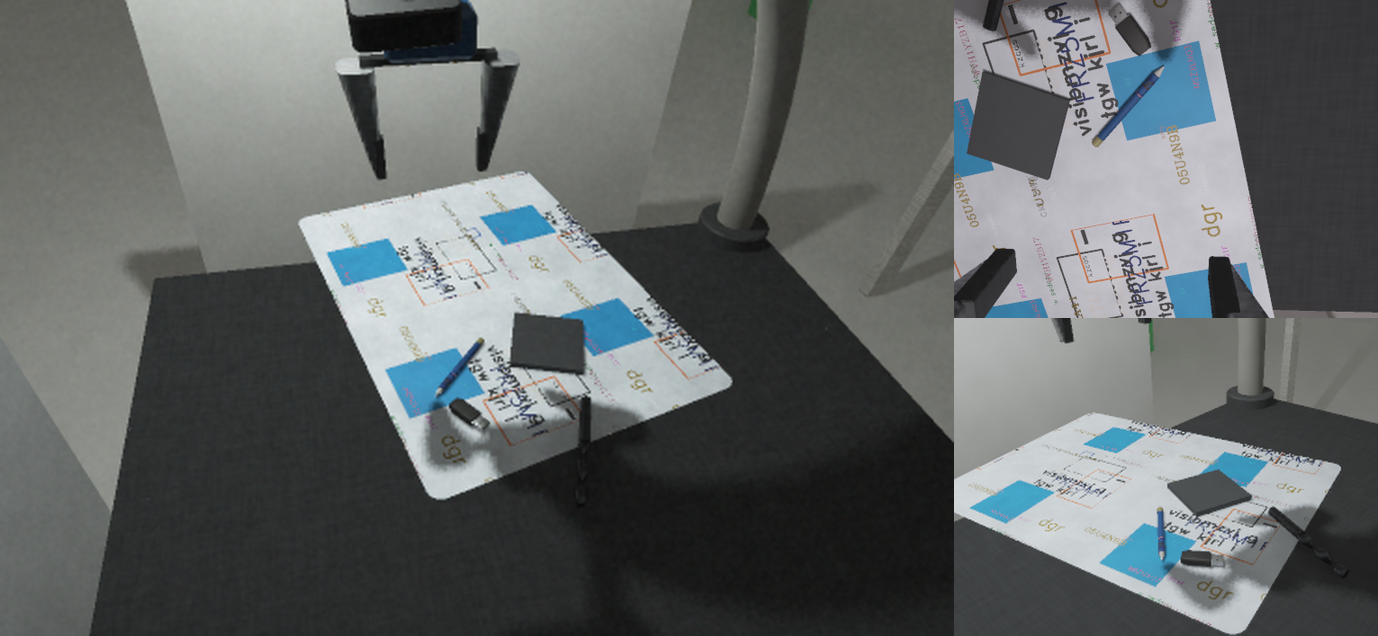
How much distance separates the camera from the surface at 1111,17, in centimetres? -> About 34.3 centimetres.
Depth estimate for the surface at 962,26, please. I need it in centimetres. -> About 36.0 centimetres.
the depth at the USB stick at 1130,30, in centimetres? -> About 34.3 centimetres.
